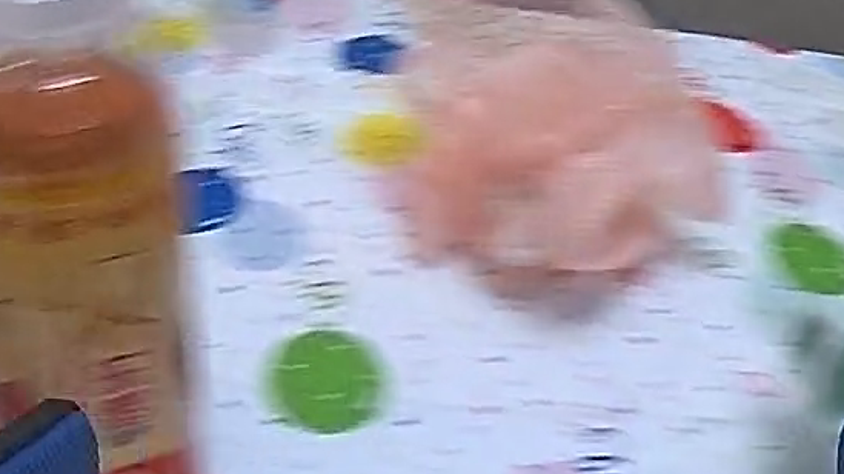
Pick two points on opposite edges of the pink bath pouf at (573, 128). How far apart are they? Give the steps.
Physical span ≈ 12.0 cm
Opposite edges: (406, 156), (706, 106)
Apparent span = √((706 − 406)² + (156 − 106)²) = 304 px
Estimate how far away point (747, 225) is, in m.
0.506
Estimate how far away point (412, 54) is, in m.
0.588
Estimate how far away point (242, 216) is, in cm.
46.4
